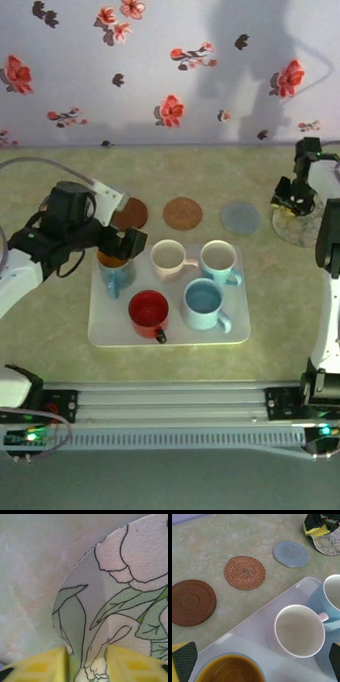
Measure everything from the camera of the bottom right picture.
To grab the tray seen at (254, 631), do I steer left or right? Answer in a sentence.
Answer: For the tray seen at (254, 631), it's left.
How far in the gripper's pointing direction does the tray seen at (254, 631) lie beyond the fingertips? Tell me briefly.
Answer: 6.1 inches.
